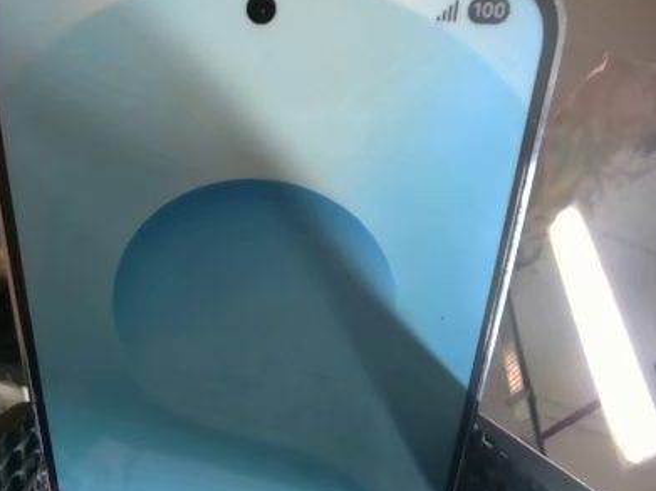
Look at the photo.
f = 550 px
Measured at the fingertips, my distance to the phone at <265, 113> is 2.2 in.
